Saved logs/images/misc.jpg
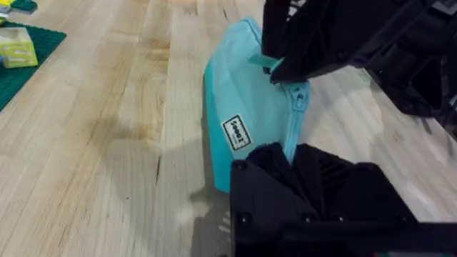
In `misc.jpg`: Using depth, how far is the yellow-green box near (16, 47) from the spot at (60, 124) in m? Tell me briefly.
approx 0.098 m

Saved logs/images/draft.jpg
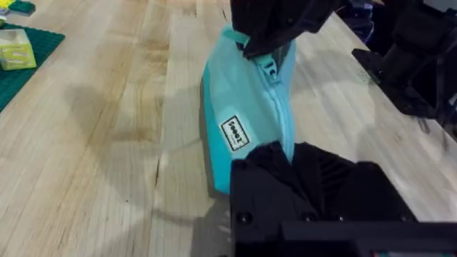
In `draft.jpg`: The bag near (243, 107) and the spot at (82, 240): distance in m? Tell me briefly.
Best guess: 0.158 m.

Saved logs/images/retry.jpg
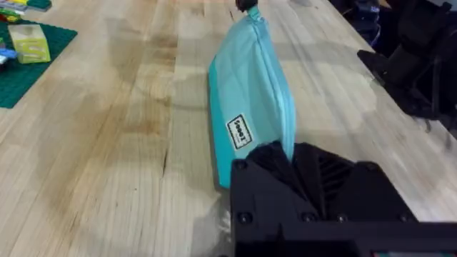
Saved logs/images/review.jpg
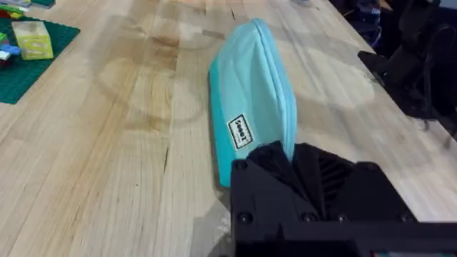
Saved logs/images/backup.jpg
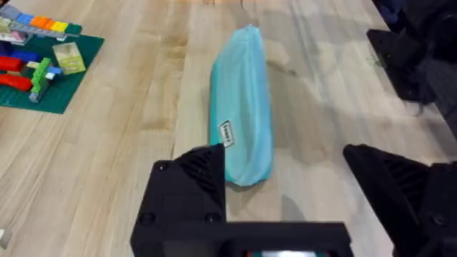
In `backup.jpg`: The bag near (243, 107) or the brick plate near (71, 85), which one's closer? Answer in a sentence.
I'd say the bag.

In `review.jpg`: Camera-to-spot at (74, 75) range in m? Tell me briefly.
Looks like 0.297 m.

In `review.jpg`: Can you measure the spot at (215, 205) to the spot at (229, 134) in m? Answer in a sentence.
It comes to 0.063 m.

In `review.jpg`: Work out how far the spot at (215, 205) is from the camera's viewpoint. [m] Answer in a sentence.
The camera is 0.229 m from the spot at (215, 205).

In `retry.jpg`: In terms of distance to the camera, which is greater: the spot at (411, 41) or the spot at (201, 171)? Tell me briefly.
The spot at (411, 41).

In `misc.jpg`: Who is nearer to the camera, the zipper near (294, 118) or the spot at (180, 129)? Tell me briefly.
The zipper near (294, 118), I think.

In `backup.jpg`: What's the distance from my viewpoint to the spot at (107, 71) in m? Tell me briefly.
About 0.394 m from the camera.

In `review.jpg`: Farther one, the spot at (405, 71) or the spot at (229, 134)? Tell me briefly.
Probably the spot at (405, 71).

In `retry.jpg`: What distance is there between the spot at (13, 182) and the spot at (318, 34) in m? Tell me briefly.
Around 0.602 m.

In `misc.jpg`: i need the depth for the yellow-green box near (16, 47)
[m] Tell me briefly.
Maybe 0.265 m.

